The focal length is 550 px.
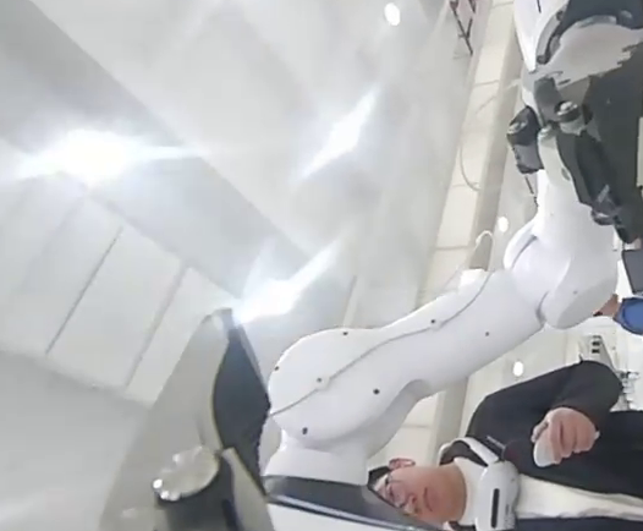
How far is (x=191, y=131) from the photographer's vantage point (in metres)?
4.59

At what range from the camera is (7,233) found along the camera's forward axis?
13.272 ft

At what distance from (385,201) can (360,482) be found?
5.48m

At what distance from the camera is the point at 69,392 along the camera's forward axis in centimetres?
433.3

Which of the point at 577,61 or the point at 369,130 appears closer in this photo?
the point at 577,61

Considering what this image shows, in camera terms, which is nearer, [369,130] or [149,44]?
[149,44]

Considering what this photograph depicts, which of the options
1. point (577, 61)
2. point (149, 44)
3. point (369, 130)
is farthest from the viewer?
point (369, 130)

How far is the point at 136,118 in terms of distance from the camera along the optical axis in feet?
14.47

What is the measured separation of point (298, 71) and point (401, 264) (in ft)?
7.15

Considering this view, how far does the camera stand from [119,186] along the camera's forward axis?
4.32 meters

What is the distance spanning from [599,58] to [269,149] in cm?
491.6

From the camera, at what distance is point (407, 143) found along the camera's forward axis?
6.07 metres

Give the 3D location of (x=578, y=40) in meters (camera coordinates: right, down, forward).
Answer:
(0.121, -0.108, 0.237)

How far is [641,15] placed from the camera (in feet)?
0.78

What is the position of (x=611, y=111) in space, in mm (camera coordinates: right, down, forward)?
(95, -52, 162)

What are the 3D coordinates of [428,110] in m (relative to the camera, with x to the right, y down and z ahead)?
(1.269, -1.794, 6.280)

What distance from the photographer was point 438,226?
6.45m

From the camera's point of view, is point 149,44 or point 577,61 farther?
point 149,44

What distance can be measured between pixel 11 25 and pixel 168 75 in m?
0.85

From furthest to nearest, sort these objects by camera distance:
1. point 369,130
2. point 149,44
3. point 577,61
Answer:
point 369,130, point 149,44, point 577,61

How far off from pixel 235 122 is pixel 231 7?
0.90m

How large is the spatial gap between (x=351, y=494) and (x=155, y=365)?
14.038 feet

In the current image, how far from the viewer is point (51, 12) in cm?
407.1
